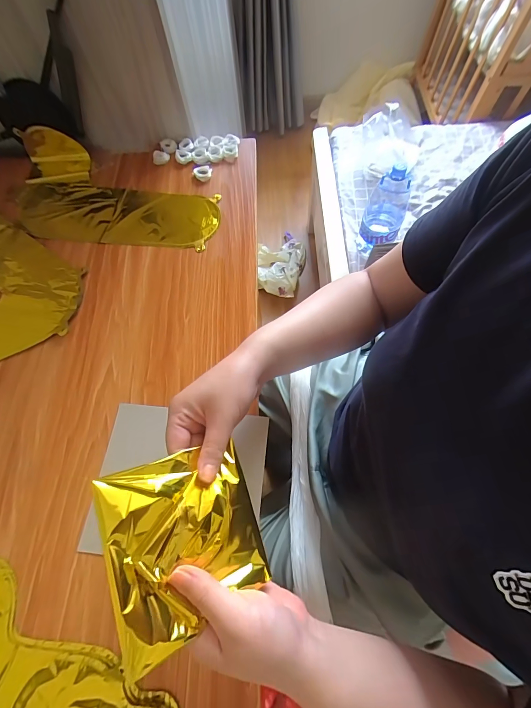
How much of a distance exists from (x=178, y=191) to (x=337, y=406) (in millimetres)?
477

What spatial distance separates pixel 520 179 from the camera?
220 millimetres

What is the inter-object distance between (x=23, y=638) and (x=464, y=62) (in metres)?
1.801

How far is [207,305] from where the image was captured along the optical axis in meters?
0.461

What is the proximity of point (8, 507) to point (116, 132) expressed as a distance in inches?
24.54

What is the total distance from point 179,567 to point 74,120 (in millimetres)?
692

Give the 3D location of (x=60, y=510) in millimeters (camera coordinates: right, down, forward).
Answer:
(-233, 178, 360)

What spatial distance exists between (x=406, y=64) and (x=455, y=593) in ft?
6.500

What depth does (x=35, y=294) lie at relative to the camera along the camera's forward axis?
1.556 feet

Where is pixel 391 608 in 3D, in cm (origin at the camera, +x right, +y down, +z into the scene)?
(18.3, 36.9, 45.9)

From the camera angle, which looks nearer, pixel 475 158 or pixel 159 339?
pixel 159 339

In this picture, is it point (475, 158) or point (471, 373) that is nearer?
point (471, 373)

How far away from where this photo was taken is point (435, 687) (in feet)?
0.886

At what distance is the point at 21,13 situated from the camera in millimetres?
438

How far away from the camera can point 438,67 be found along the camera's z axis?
128.3cm

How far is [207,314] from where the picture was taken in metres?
0.453

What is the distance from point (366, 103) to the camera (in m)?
1.603

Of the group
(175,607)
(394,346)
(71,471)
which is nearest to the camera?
(175,607)

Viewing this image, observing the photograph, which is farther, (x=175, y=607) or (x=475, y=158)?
(x=475, y=158)

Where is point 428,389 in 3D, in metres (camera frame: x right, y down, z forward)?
(0.136, 0.030, 0.265)

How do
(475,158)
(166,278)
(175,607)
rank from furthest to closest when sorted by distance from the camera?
1. (475,158)
2. (166,278)
3. (175,607)

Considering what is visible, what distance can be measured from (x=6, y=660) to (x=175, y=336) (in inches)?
14.50

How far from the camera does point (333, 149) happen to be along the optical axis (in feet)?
3.383
